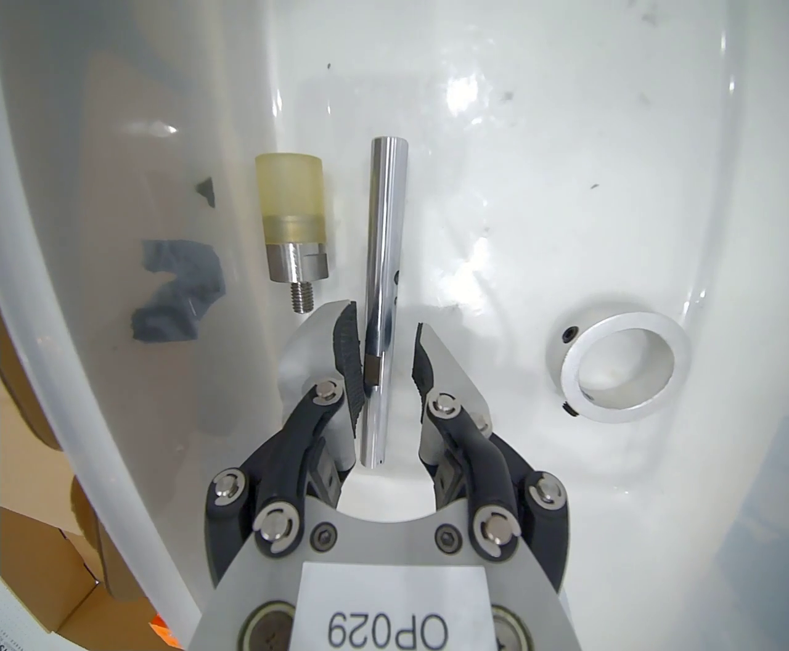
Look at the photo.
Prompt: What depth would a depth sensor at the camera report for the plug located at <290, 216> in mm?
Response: 107

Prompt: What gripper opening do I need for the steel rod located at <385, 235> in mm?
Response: 13

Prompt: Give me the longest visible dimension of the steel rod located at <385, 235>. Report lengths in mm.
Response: 153

